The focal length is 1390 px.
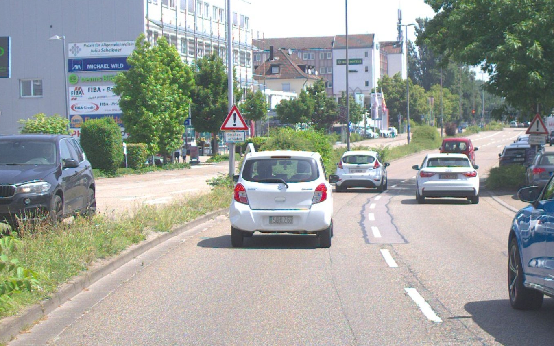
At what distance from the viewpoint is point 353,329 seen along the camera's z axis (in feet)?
39.3

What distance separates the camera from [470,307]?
13625 millimetres

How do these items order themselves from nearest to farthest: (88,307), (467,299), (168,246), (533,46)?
(88,307), (467,299), (168,246), (533,46)

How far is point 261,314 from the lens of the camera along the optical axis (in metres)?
12.9

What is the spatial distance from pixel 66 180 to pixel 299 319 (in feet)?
37.1

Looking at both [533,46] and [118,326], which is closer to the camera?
[118,326]

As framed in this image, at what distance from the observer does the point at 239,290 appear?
49.7 feet

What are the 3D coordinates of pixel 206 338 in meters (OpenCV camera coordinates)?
(-0.58, 1.34, 11.39)

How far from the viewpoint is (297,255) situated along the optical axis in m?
20.1

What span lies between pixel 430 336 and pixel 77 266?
537 centimetres

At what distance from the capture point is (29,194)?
2286cm

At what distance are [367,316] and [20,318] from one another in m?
3.27

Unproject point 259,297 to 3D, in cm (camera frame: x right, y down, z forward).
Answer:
(-18, 128, 1447)

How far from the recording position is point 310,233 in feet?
69.9

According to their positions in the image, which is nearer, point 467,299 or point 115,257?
point 467,299

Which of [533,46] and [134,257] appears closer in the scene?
[134,257]

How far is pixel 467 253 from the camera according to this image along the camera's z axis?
67.7 feet

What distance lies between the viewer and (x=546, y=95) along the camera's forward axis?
4805 centimetres

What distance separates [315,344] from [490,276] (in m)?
6.50

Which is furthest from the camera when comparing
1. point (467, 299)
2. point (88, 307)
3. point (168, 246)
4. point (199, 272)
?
point (168, 246)

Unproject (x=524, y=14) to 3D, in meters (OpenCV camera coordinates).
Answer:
(8.25, -5.25, 46.56)

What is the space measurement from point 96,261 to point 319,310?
4.31 meters

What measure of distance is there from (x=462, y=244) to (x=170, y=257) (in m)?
5.27
